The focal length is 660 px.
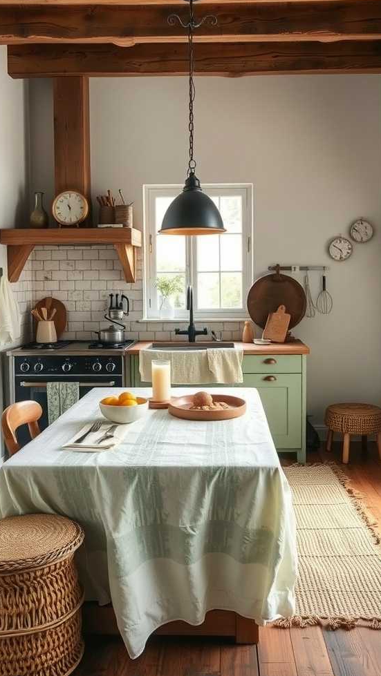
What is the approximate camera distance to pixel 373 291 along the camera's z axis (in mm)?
5520

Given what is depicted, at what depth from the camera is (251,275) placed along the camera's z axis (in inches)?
219

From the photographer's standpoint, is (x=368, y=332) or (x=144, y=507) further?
(x=368, y=332)

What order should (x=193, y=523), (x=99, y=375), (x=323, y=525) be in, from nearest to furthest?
(x=193, y=523)
(x=323, y=525)
(x=99, y=375)

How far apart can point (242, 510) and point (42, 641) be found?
81 cm

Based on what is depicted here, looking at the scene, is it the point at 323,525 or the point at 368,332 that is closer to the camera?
the point at 323,525

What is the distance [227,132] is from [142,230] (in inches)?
41.8

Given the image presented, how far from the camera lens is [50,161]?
5.52 meters

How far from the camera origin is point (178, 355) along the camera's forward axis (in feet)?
15.8

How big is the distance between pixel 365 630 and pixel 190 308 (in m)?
3.05

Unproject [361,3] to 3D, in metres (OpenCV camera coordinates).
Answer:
(0.98, -1.92, 3.80)

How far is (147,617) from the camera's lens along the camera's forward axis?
2.37 meters

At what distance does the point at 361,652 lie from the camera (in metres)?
2.50

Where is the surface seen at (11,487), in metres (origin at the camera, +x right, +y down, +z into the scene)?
(-0.64, 0.54, 2.37)

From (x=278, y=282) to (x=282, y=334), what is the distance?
48 centimetres

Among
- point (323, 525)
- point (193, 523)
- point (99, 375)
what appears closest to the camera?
point (193, 523)

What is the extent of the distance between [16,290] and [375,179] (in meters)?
3.04

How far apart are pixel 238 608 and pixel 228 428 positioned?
713mm

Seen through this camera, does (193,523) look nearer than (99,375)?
Yes

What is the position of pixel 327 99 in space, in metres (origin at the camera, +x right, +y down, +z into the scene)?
(1.11, -1.94, 5.39)

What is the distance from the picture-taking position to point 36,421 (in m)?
3.30

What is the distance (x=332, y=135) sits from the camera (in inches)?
213

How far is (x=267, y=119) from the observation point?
542cm
